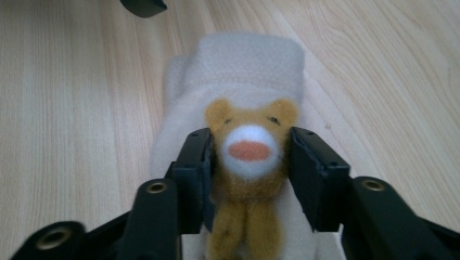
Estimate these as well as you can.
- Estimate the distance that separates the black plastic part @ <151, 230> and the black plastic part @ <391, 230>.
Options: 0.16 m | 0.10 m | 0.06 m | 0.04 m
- 0.06 m
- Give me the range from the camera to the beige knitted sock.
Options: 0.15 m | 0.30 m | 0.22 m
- 0.15 m
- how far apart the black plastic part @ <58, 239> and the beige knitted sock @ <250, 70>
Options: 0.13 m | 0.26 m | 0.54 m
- 0.13 m
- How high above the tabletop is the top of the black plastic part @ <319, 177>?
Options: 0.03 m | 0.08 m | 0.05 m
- 0.08 m
